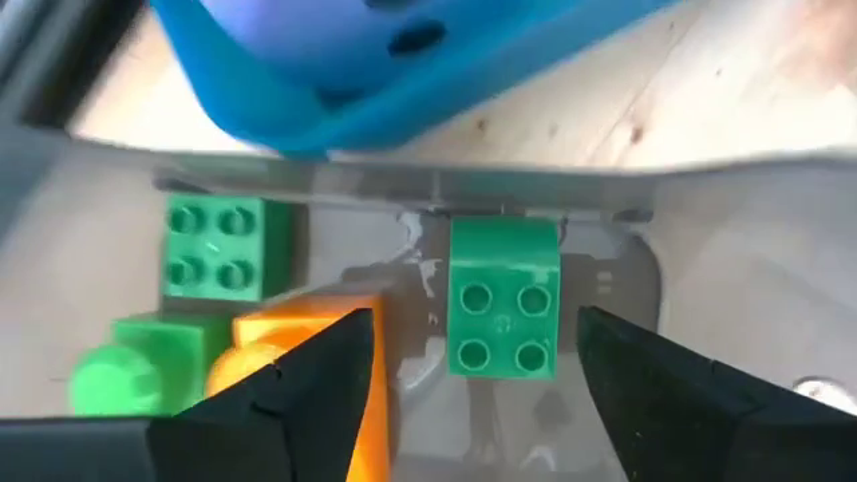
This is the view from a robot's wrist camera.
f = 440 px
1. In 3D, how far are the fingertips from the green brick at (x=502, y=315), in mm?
approximately 15 mm
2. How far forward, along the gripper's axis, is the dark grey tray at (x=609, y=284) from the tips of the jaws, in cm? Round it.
approximately 3 cm
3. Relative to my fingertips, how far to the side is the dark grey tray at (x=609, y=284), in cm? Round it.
right 5 cm
